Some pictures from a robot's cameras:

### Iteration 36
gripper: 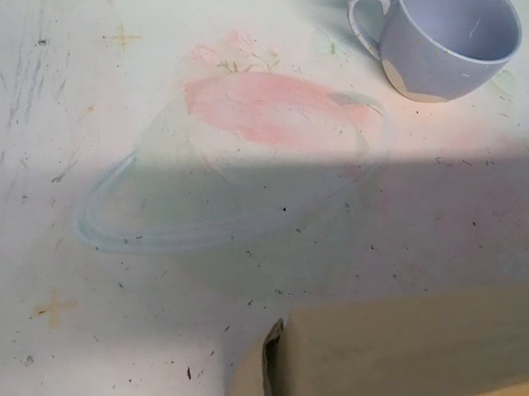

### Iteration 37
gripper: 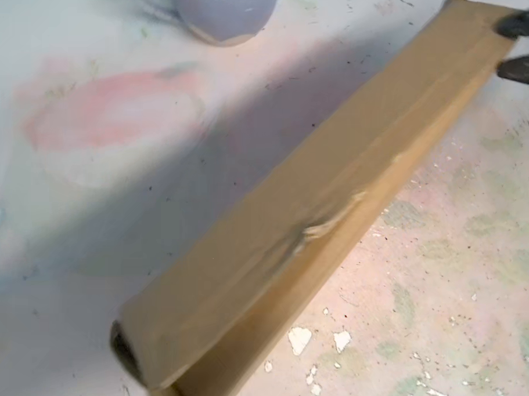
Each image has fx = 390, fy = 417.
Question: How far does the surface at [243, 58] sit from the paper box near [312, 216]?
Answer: Just about 31.0 centimetres.

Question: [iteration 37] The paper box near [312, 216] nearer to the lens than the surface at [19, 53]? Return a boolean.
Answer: True

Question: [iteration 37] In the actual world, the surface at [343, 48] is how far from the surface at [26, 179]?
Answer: Somewhere around 34.2 centimetres.

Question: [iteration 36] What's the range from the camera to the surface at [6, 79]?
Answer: It's about 31.2 centimetres away.

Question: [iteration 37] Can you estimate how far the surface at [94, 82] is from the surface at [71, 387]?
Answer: ~26.4 centimetres

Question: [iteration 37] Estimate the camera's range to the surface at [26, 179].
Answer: The depth is 36.2 centimetres.

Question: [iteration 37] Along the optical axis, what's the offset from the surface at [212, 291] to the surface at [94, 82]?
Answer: Close to 25.8 centimetres.

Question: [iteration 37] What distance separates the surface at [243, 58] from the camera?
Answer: 42.9 centimetres.

